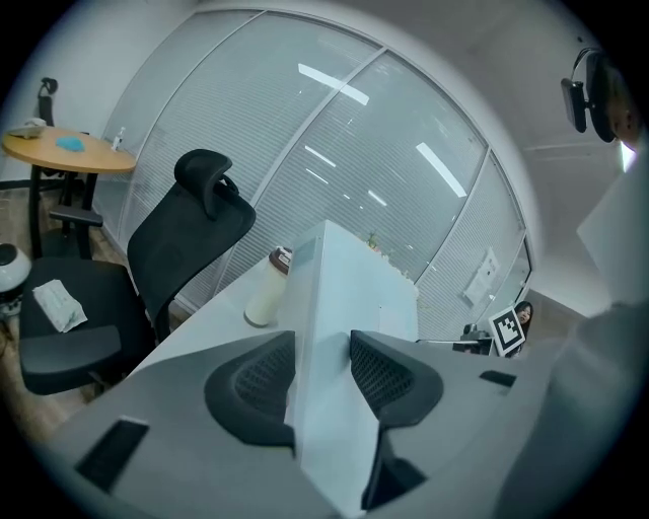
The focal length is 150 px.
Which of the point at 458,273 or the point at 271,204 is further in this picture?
the point at 458,273

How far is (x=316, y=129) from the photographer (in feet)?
2.25

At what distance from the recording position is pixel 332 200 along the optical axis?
2.605ft

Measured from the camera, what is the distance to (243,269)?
2.774 ft

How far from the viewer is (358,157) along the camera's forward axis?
743 millimetres

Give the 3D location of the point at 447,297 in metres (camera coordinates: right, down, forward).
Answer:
(0.998, 0.328, 1.028)

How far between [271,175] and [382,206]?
630 mm

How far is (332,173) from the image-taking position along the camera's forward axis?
0.76 meters

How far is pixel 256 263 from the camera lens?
0.85m

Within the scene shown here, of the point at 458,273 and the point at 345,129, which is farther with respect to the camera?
the point at 458,273

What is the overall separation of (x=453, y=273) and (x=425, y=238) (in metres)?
0.43

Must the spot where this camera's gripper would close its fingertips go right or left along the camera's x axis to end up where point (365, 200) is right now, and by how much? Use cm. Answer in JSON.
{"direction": "right", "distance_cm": 22.0}

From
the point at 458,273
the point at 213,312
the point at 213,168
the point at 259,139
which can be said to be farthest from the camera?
the point at 458,273

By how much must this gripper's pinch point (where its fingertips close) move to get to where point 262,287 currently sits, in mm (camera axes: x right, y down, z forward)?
(-137, 10, 195)

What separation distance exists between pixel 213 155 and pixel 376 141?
0.81 m

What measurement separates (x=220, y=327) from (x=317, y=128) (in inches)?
37.72

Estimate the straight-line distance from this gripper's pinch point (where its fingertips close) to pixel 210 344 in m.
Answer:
0.26

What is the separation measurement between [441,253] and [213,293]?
1548 millimetres

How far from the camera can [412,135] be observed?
71.7 centimetres

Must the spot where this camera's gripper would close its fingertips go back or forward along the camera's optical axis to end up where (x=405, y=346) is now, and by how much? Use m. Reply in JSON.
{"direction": "back", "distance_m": 0.039}

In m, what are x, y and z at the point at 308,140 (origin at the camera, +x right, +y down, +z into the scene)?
(-0.082, -0.622, 0.701)

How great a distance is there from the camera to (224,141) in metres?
0.66

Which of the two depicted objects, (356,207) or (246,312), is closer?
(246,312)

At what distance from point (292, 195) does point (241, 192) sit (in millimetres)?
283

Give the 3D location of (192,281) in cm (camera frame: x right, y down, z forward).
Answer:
(-86.4, 15.9, 82.0)

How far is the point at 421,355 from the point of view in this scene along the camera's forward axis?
0.06m

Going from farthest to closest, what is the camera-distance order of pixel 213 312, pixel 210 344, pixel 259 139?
1. pixel 259 139
2. pixel 213 312
3. pixel 210 344
